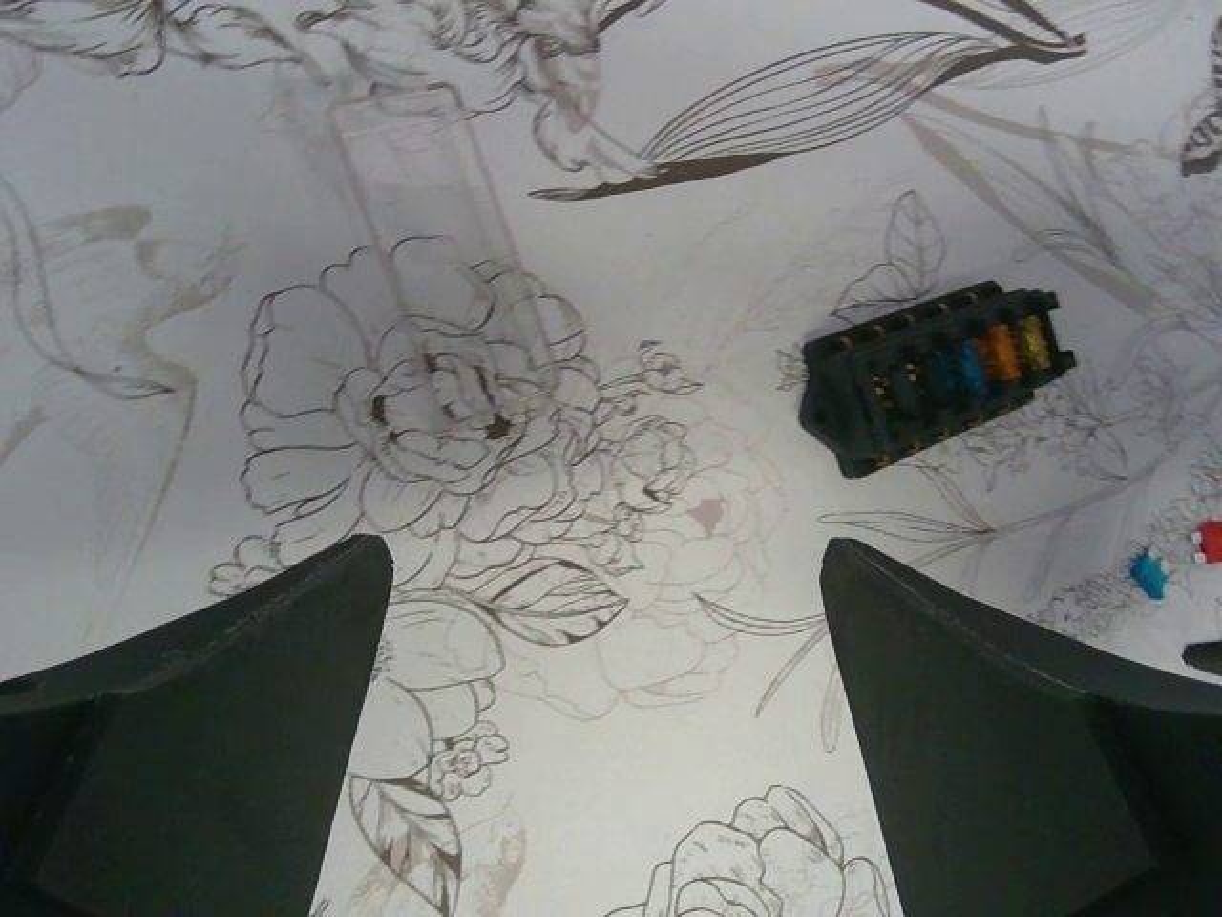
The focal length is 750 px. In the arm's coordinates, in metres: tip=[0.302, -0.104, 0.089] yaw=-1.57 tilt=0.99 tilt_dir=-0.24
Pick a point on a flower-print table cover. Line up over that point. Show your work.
Flower-print table cover: pixel (608, 730)
Spot straight below the gripper: (496, 539)
Offset right in the image ≈ 0.037 m
Offset up in the image ≈ -0.062 m
Image right, in the arm's axes = (cos(yaw), sin(yaw)) = (cos(-1.57), sin(-1.57)) = (0.001, -1.000)
Image up, in the arm's axes = (-sin(yaw), cos(yaw)) = (1.000, 0.001)
Move = offset right × image right + offset up × image up = 0.037 × (0.001, -1.000) + (-0.062) × (1.000, 0.001) = (-0.062, -0.037) m
Target = tip + move = (0.302, -0.104) + (-0.062, -0.037) = (0.240, -0.141) m
Length of the move = √((-0.062)² + (-0.037)²) = 0.072 m
Lined up to begin with (within 0.02 m)? 0.072 ≥ 0.02, so no
